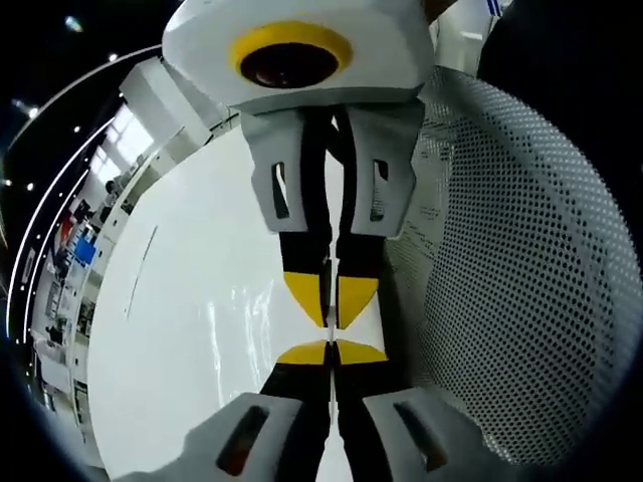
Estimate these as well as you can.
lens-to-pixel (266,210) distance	4.2 inches.
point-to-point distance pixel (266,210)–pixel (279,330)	5.9 inches.
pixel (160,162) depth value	85.8 inches.
